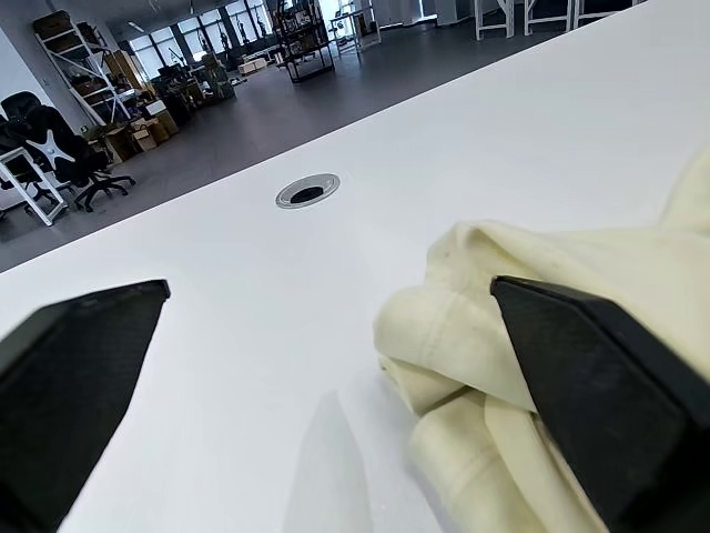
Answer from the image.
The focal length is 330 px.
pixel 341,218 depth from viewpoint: 28 cm
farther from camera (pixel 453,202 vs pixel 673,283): Pixel 453,202
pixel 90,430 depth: 7 cm
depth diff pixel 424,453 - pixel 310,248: -15 cm
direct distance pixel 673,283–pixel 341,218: 21 cm
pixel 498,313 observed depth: 11 cm
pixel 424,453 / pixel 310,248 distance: 18 cm
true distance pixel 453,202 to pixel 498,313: 16 cm
